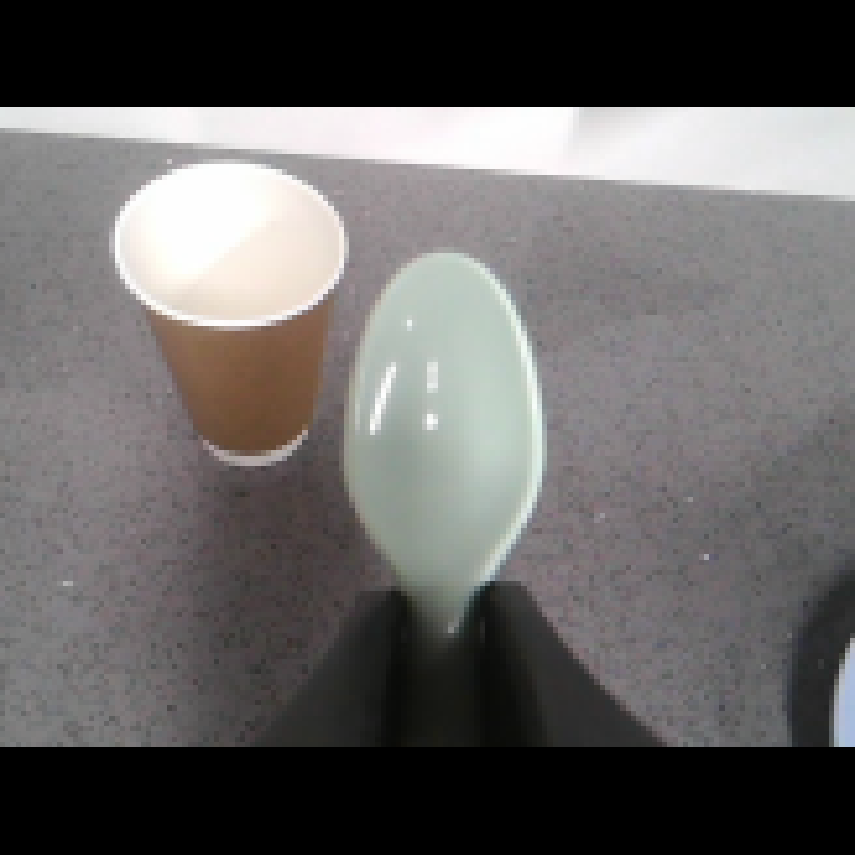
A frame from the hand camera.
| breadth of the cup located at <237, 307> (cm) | 8.3 |
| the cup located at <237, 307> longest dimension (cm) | 12.6 |
